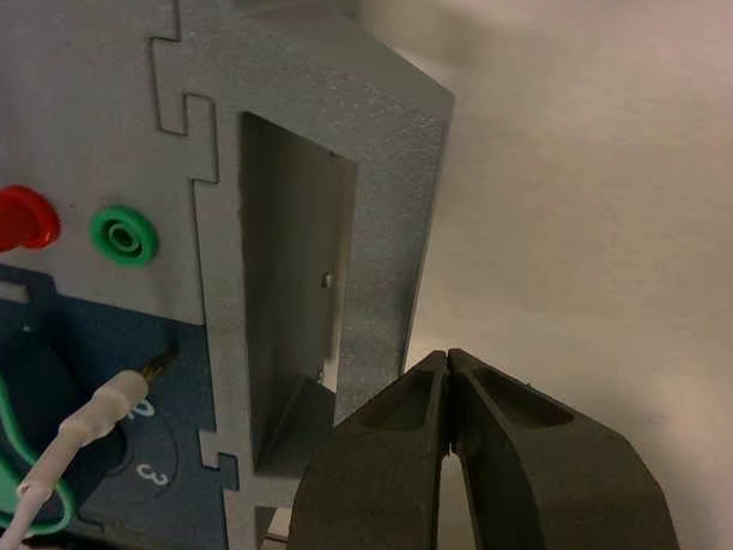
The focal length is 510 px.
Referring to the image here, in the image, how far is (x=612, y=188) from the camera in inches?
6.76

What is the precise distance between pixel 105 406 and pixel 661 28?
0.604 ft

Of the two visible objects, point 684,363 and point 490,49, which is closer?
point 490,49

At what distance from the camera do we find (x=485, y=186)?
182mm

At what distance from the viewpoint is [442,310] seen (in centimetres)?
21.4

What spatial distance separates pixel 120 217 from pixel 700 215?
17.8cm

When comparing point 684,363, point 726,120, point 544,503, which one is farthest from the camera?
point 684,363

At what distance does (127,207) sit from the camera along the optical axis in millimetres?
115

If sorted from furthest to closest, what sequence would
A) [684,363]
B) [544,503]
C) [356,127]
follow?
[684,363] > [356,127] > [544,503]

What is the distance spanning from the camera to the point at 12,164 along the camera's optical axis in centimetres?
11.8

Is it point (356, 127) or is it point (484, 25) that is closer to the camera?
point (356, 127)

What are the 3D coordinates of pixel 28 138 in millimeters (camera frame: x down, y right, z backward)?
(-28, -70, -113)

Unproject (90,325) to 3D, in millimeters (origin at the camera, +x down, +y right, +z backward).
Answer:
(13, -69, -137)

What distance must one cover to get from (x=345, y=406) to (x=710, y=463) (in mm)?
199

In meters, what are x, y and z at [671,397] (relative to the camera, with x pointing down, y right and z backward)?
(0.054, 0.133, -0.209)

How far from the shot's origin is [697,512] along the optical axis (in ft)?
0.785

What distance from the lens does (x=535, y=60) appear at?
0.158 meters

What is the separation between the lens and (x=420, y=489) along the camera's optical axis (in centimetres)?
7.1

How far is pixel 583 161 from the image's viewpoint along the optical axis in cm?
17.0

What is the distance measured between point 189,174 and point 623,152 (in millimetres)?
137

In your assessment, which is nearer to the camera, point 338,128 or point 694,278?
point 338,128

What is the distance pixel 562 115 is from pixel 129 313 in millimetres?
142

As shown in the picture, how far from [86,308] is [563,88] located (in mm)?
152
